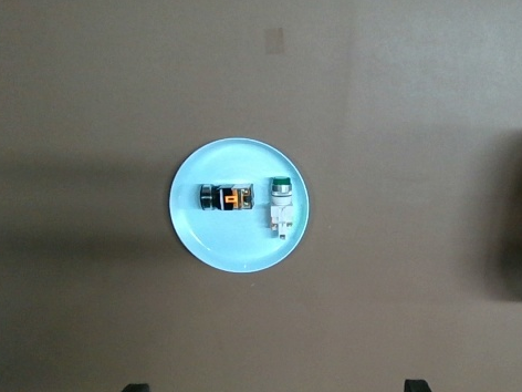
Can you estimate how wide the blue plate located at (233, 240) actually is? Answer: 18.7 centimeters
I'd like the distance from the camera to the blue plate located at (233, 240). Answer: 60.3 centimeters
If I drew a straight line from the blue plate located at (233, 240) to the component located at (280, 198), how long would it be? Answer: 9.8 centimeters
